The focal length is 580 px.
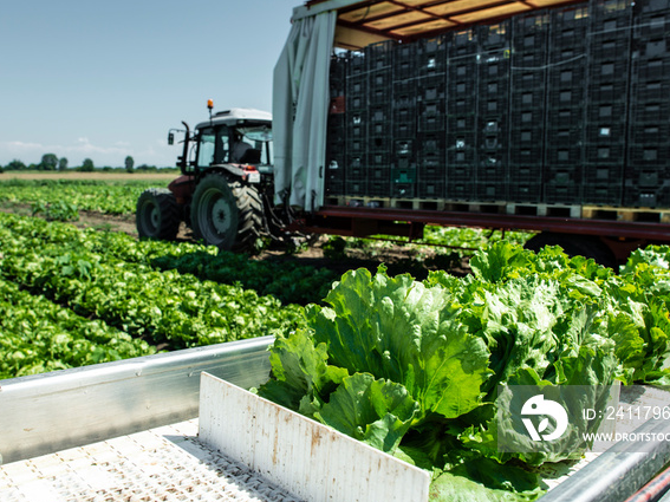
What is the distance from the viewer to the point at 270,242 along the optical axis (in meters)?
11.8

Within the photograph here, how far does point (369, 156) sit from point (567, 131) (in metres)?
2.92

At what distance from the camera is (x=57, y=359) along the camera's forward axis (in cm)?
531

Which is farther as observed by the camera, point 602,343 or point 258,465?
point 602,343

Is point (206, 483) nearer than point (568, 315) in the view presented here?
Yes

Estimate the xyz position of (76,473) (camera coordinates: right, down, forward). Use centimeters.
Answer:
(-77, 66, 169)

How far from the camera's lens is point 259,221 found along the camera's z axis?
11.0 m

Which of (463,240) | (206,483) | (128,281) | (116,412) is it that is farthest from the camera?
(463,240)

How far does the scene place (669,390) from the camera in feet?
7.98

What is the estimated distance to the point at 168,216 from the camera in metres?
13.4

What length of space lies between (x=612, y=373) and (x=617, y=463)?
507 mm

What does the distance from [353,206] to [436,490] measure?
7.48m

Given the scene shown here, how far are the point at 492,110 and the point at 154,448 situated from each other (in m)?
6.27

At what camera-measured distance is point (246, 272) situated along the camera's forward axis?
30.4 feet

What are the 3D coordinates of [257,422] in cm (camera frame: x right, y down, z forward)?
(-23, 51, 171)

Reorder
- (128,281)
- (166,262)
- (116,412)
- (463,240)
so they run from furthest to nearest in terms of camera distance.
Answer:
(463,240)
(166,262)
(128,281)
(116,412)

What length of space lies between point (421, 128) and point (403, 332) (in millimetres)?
6437

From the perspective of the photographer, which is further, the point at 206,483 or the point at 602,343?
the point at 602,343

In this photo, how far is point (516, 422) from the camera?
1662 millimetres

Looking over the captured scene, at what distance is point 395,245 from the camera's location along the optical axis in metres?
14.1

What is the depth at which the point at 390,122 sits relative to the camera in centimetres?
820

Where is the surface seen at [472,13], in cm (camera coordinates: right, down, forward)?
(218, -379, 924)

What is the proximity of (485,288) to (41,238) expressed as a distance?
13912mm
